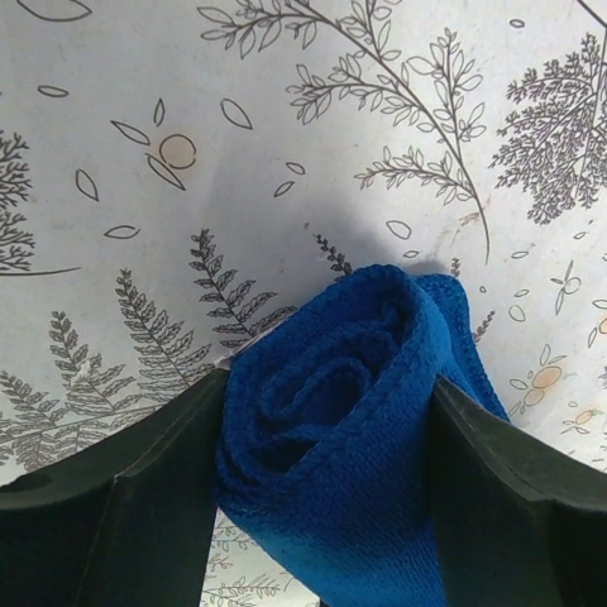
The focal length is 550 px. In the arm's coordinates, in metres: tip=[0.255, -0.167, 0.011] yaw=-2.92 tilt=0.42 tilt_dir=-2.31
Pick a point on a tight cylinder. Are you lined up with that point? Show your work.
Tight cylinder: at (338, 430)
Spot straight below the gripper: (324, 380)
Gap right in the image: about -0.007 m (as if seen from straight overhead; perspective puts the point's pixel right of the landing spot)
Gap up in the image: about 0.017 m (as if seen from straight overhead; perspective puts the point's pixel below the landing spot)
Image right, in the arm's axes = (cos(yaw), sin(yaw)) = (cos(-2.92), sin(-2.92)) = (-0.976, -0.220)
Image up, in the arm's axes = (-sin(yaw), cos(yaw)) = (0.220, -0.976)
Move = gap right * image right + gap up * image up = -0.007 * (-0.976, -0.220) + 0.017 * (0.220, -0.976) = (0.011, -0.015) m
Target = tip + move = (0.255, -0.167) + (0.011, -0.015) = (0.266, -0.182) m
Distance to move = sqrt(0.011^2 + (-0.015)^2) = 0.019 m
Lined up (within 0.02 m)? 0.019 < 0.02, so yes
